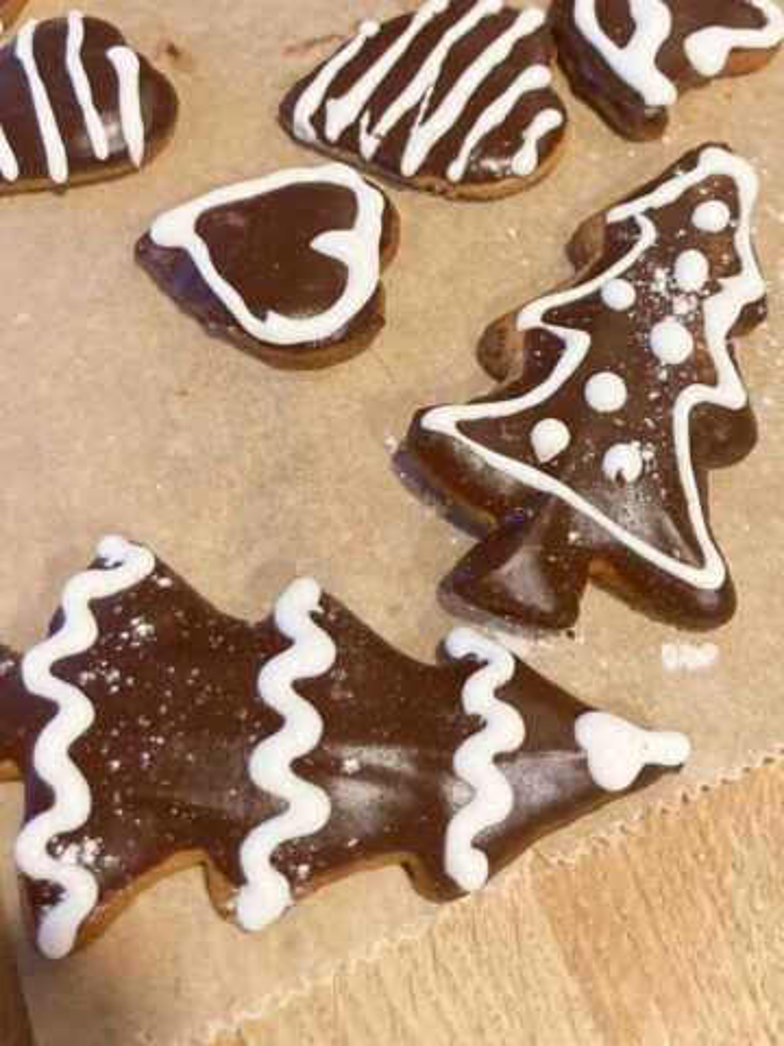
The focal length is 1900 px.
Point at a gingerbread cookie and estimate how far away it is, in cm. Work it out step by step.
Location: (613, 412)
Endpoints: (530, 622), (717, 147)
Size in pixels = sqrt((717 - 530)^2 + (622 - 147)^2) = 510 px
Actual size: about 9.4 cm
Distance = focal length * actual size / size in pixels = 1900 * 9.4 / 510 = 35.0 cm
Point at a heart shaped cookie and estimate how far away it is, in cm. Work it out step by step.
Location: (282, 262)
Endpoints: (138, 258), (386, 264)
Size in pixels = sqrt((386 - 138)^2 + (264 - 258)^2) = 248 px
Actual size: about 4.7 cm
Distance = focal length * actual size / size in pixels = 1900 * 4.7 / 248 = 36.0 cm
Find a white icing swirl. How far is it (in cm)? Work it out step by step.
Location: (64, 739)
Endpoints: (46, 953), (103, 539)
Size in pixels = sqrt((103 - 46)^2 + (953 - 539)^2) = 418 px
Actual size: about 7.2 cm
Distance = focal length * actual size / size in pixels = 1900 * 7.2 / 418 = 32.7 cm
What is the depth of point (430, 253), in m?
0.378
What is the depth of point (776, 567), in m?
0.353
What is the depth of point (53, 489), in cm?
35.4
